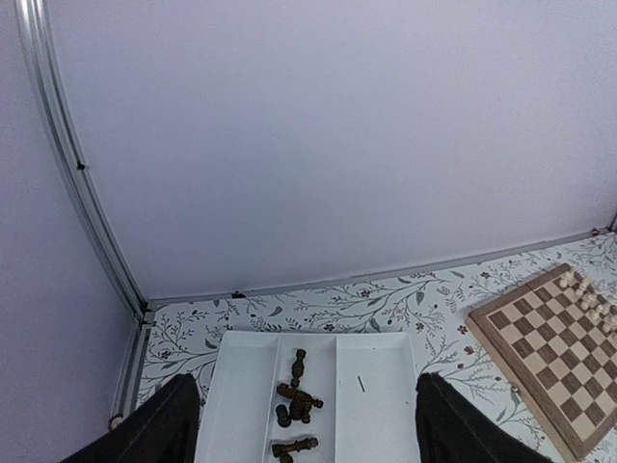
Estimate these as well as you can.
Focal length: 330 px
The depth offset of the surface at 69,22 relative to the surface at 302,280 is -29.1 cm.
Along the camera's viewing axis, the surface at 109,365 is 42.9 cm out.
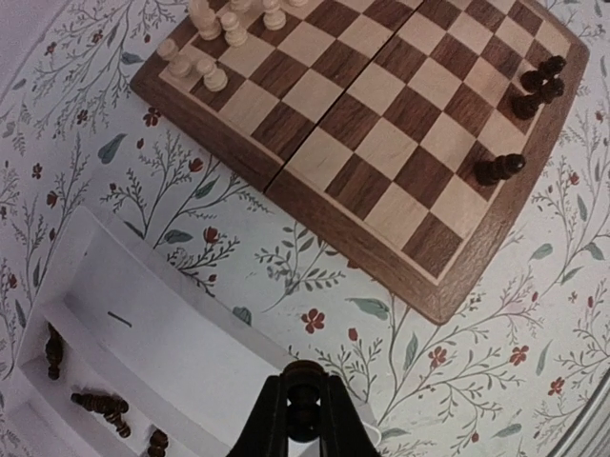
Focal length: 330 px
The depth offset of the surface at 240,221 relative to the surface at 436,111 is 3.1 cm.
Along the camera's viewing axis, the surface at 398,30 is 19.7 cm out.
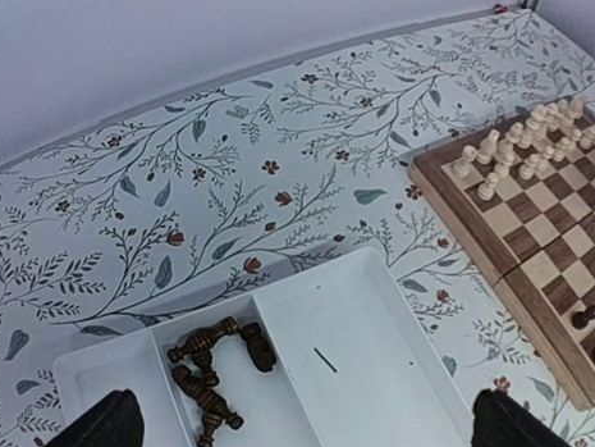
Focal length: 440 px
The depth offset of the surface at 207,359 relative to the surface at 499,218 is -6.1 cm.
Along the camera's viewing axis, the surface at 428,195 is 40.6 cm out.
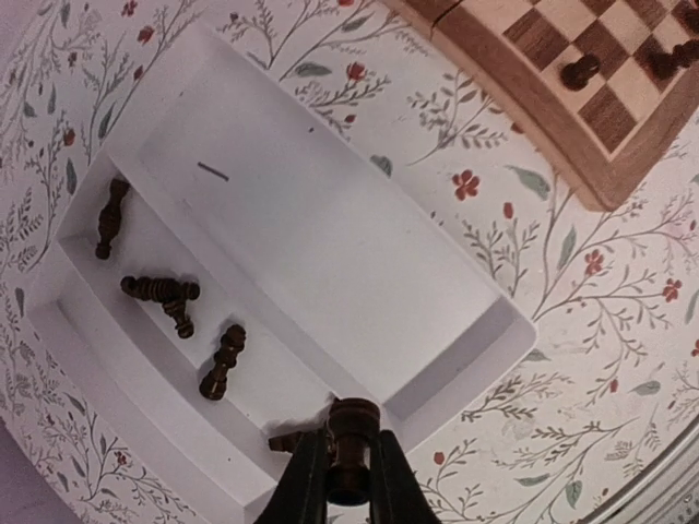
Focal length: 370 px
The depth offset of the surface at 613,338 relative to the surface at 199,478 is -4.6 cm.
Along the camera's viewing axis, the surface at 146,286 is 22.1 cm out.
